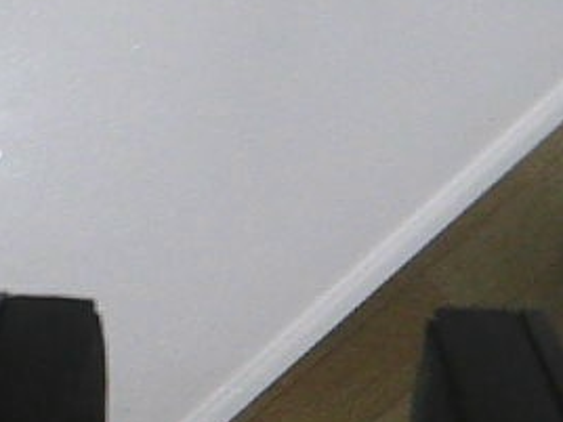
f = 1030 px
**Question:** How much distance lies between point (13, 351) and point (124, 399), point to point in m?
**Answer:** 0.240 m

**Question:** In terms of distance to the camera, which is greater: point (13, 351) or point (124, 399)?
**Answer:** Point (124, 399)

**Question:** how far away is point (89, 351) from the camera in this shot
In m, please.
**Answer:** 0.105 m

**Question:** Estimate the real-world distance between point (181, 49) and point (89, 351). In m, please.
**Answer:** 0.275 m

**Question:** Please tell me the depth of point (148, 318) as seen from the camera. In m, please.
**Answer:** 0.345 m

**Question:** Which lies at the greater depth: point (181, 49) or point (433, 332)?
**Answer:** Point (181, 49)

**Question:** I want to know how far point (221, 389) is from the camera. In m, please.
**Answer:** 0.336 m

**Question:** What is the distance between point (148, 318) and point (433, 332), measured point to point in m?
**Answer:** 0.242 m

